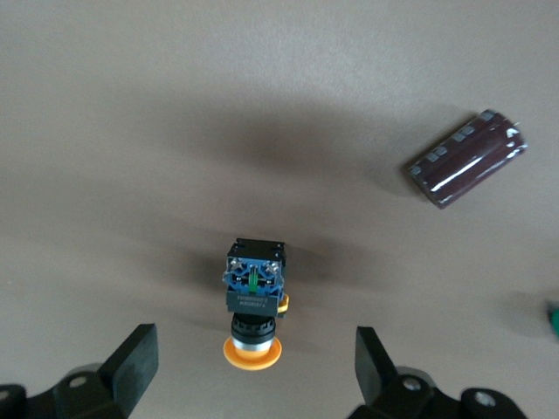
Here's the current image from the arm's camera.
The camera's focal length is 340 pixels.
- The point at (211, 91) from the point at (125, 107), distance (centimeters)?
= 5.4
- checking depth order, the point at (141, 293) or the point at (211, 91) nearer the camera?
= point at (211, 91)
- how far away is the point at (163, 54) from the camera in this shot
I need it in centimeters.
= 19.1
- Distance from the point at (163, 54) to the point at (205, 84) (centimeters)?
= 2.8
- Estimate the camera's range to the point at (205, 84). I need it in centimeters.
= 19.5
- Could you work out the distance between the point at (283, 98) and the point at (93, 131) (centimeters)?
= 11.9
